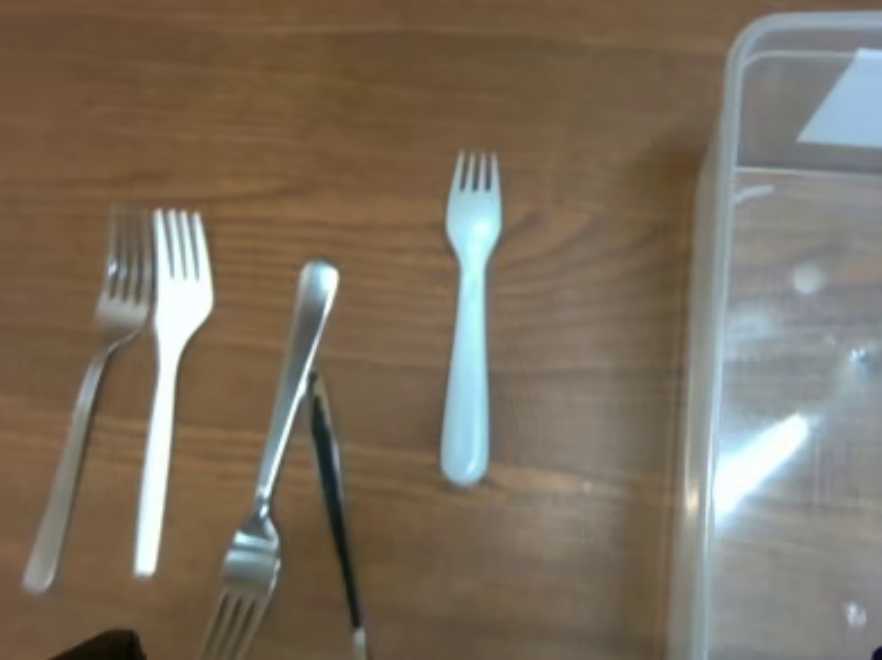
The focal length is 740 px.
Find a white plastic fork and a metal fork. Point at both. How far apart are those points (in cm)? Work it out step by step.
White plastic fork: at (473, 202), depth ≈ 34.6 cm
Metal fork: at (252, 557), depth ≈ 33.5 cm
Offset across the image ≈ 19.3 cm
Depth offset = 34.6 − 33.5 = 1.1 cm
Distance = √(offset across the image² + depth offset²) = √(19.3² + 1.1²) = 19.3 cm
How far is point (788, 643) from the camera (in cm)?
32.7
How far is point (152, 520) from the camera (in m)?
0.339
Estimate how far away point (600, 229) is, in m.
0.351
